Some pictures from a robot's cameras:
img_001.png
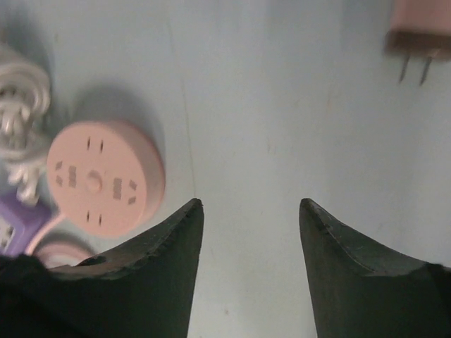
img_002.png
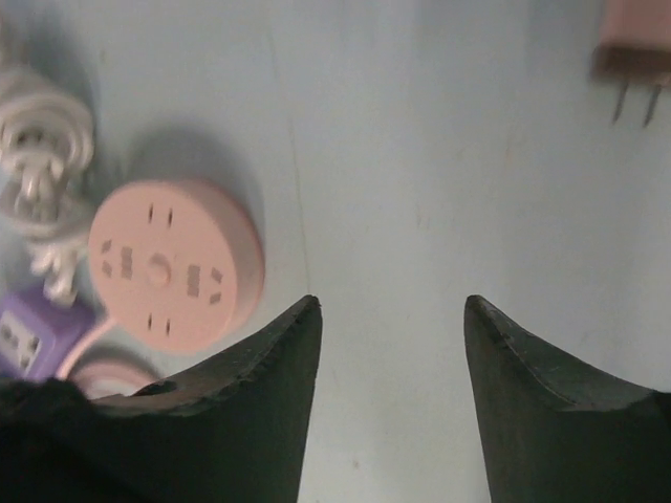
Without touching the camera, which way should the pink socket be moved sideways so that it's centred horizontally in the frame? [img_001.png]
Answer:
right
